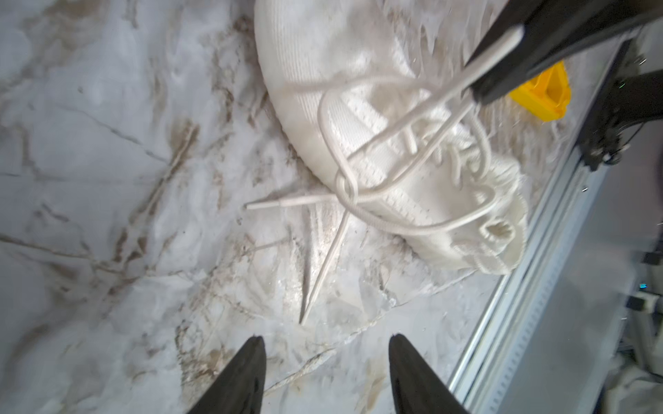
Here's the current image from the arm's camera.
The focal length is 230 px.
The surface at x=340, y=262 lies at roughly 178 mm from the camera.
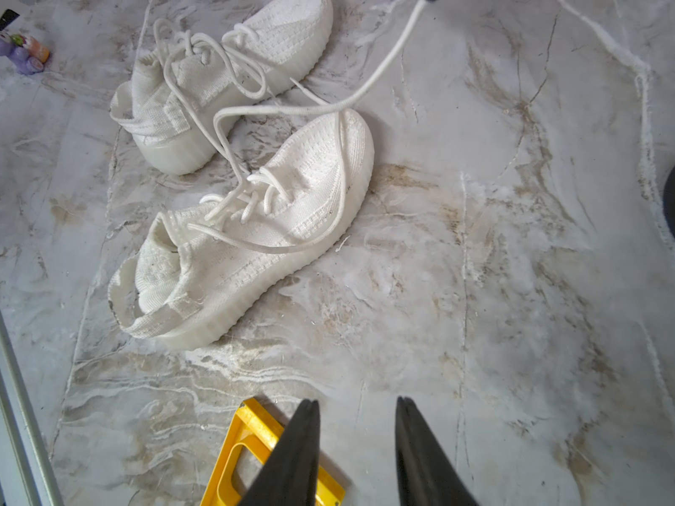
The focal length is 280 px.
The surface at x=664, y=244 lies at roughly 188 mm from the camera.
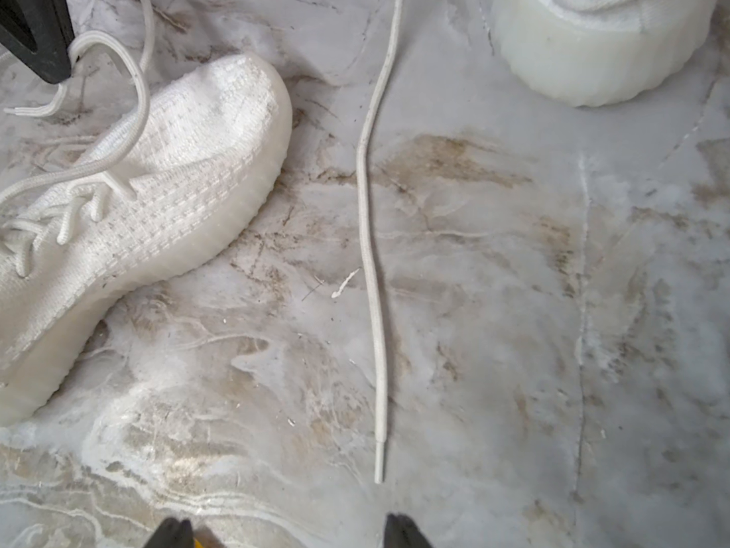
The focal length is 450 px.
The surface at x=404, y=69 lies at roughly 240 mm from the camera.
